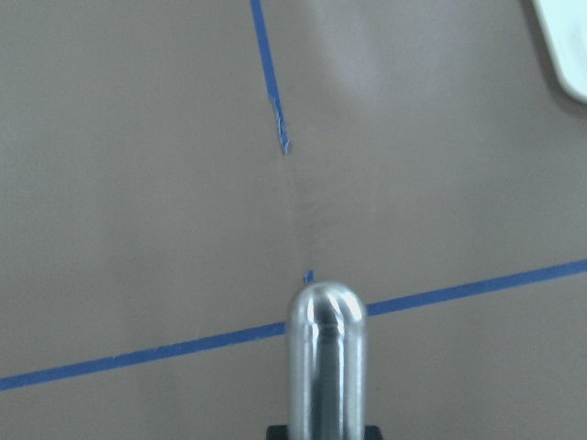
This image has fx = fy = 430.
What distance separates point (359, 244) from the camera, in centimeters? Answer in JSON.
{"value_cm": 36.2}
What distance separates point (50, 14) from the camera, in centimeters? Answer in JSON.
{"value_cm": 42.7}
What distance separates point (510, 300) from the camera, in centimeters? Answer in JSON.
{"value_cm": 34.8}
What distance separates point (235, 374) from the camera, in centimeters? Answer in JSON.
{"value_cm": 34.0}
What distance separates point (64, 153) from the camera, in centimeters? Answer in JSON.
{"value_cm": 39.1}
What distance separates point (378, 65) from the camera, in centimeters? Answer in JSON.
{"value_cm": 39.9}
